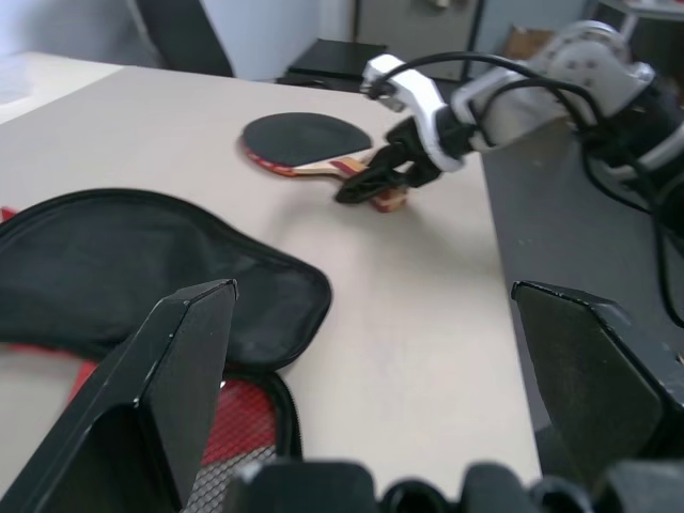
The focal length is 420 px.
If you measured from the camera, how much farther would the spot at 260,219 be than the spot at 647,457 in cm?
Answer: 34.0 cm
What's farther from the viewpoint: the spot at 388,394 or the spot at 612,175?
Answer: the spot at 612,175
How far back from the spot at 485,402 is the spot at 463,94 along the optical axis in cm?
Answer: 7.8 cm
So how far away from us is the spot at 454,157 in this picture in cm?
Answer: 36.1 cm
I need the actual distance from the spot at 647,457 to the spot at 388,394, not the on-screen one. [cm]
Answer: 20.6 cm
Between the spot at 485,402 and the spot at 463,94, how far is it in cm?
Answer: 23.2 cm
